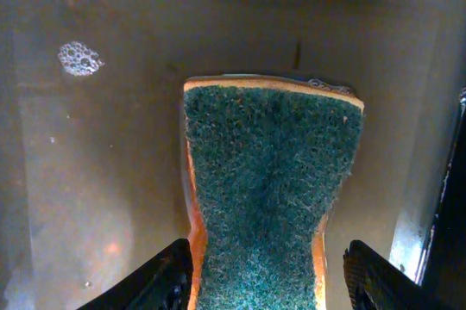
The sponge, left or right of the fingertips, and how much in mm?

2 to the right

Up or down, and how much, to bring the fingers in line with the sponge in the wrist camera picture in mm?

43 up

